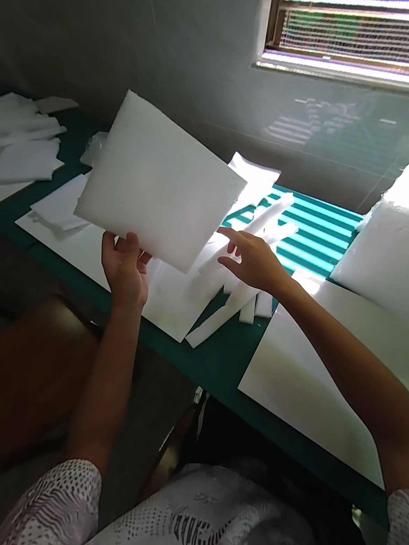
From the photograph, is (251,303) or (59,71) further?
(59,71)

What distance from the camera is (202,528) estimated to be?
0.248 meters

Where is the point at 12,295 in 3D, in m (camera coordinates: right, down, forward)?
(-1.286, 0.154, 1.391)

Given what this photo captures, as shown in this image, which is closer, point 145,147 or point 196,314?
point 145,147

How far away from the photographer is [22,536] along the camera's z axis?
0.649ft

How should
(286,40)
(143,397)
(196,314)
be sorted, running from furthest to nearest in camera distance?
(143,397), (286,40), (196,314)

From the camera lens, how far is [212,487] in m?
0.334

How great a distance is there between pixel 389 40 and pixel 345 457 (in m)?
0.988

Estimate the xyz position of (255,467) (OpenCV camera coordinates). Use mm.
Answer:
(106, 407, 431)

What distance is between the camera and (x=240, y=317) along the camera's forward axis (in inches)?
16.92

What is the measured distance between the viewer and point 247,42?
1.855 feet

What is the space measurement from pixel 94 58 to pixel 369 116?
5.199ft

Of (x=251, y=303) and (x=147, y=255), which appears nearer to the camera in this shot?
(x=147, y=255)

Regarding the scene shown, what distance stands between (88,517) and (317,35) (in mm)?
1154

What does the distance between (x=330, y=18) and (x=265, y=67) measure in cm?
23.6

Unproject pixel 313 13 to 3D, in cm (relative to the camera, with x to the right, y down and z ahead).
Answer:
(30.7, -73.0, 58.5)

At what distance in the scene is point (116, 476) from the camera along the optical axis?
92.9 cm

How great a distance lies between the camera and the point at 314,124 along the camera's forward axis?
2.624 feet

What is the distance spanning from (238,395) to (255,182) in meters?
0.594

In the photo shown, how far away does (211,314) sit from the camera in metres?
0.426

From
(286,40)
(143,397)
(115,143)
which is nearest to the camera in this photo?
(115,143)

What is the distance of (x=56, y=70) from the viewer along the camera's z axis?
52.77 inches

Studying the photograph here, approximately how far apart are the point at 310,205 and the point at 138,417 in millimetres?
1205
